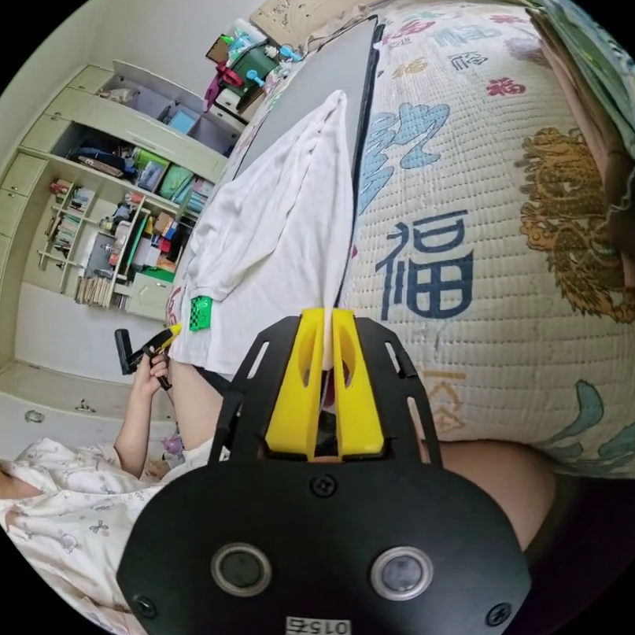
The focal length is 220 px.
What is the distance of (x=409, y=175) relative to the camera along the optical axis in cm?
20.5

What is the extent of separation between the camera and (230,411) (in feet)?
0.225

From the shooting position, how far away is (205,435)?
1.538ft

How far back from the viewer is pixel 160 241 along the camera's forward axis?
2.516 metres

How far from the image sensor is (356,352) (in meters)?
0.090

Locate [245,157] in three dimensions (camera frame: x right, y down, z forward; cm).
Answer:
(-25.1, -54.9, 63.1)

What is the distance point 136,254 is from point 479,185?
3.379 metres

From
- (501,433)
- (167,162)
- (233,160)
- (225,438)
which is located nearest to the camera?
(225,438)

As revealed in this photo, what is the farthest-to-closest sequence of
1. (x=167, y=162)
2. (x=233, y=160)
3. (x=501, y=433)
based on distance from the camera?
(x=167, y=162)
(x=233, y=160)
(x=501, y=433)

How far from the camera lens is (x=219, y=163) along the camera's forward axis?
2.575 m

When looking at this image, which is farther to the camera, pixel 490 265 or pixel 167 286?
pixel 167 286

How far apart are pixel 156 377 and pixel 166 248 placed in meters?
2.862

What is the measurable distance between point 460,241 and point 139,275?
3.068 m

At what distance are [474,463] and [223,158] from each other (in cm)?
379.6

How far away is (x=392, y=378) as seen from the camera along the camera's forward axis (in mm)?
79

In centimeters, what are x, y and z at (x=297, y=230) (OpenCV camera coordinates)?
(-2.8, -11.5, 28.4)

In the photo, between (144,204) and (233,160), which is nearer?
(233,160)

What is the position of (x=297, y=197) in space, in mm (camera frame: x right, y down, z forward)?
(-31, -178, 304)

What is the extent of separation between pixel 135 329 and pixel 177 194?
2.009m

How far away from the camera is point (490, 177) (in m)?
0.140

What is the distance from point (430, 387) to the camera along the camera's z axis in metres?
0.160

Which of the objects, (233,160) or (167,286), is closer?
(233,160)

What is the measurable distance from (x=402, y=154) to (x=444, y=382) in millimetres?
259
